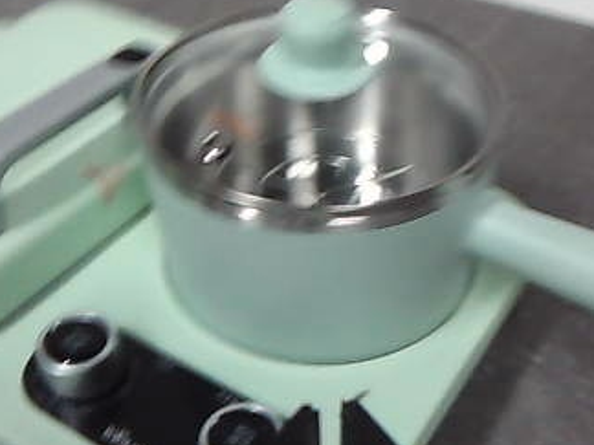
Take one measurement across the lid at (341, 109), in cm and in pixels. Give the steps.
Real span ≈ 15.6 cm
Endpoints: (136, 109), (501, 109)
Apparent span = 501 − 136 = 365 px
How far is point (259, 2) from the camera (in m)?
0.734
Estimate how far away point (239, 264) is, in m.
0.329
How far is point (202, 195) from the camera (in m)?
0.318
